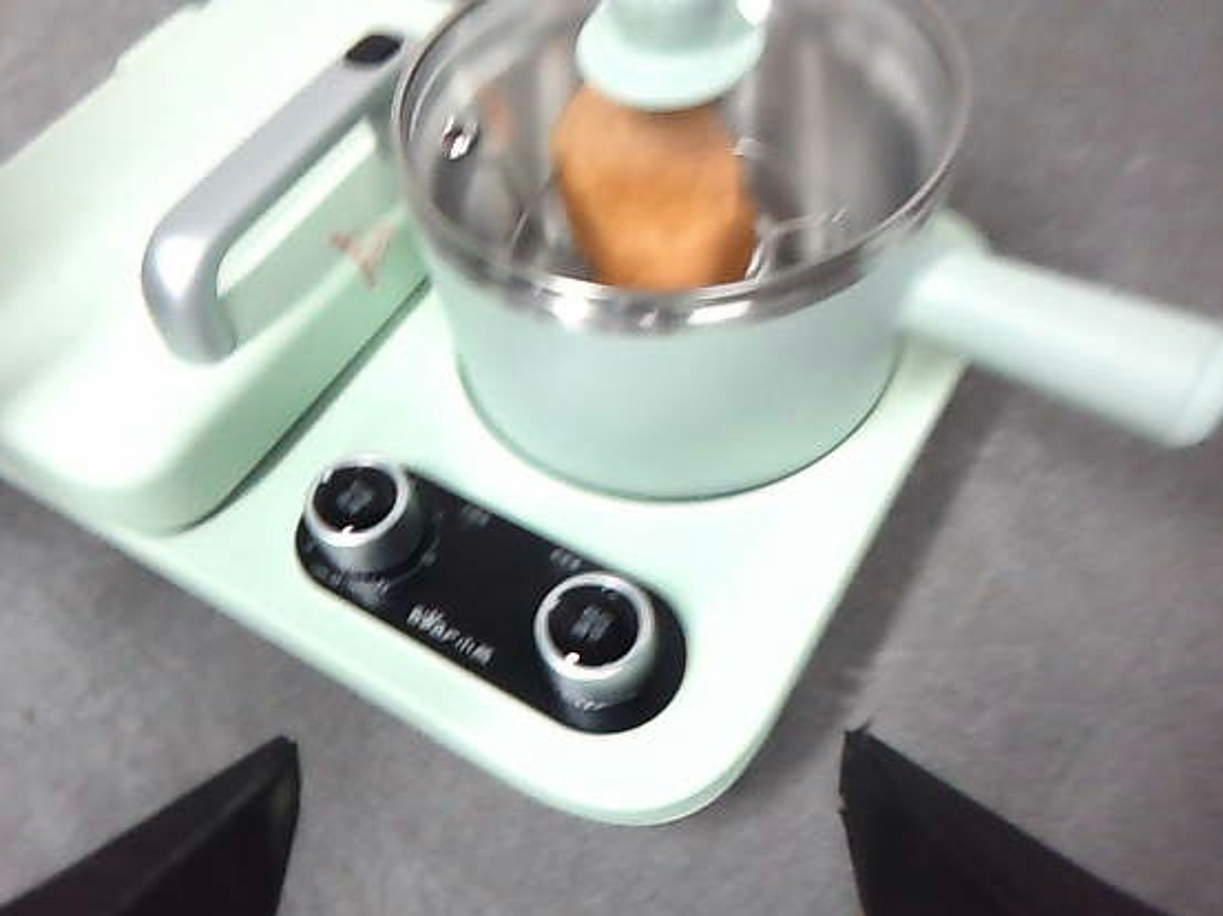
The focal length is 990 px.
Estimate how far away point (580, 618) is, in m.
0.280
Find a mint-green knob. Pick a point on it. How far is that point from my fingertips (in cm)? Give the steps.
Where the fingertips would meet: pixel (574, 767), depth ≈ 12.3 cm
Mint-green knob: pixel (649, 54), depth ≈ 25.8 cm
Ahead = object depth - fingertip depth = 25.8 - 12.3 = 13.5 cm
Right of the fingertips ≈ 2.0 cm
Down from the fingertips ≈ -15.1 cm
Straight-line distance = sqrt(ahead^2 + right^2 + down^2) = sqrt(13.5^2 + 2.0^2 + (-15.1)^2) = 20.4 cm
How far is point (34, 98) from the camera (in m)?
0.572
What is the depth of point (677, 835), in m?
0.320
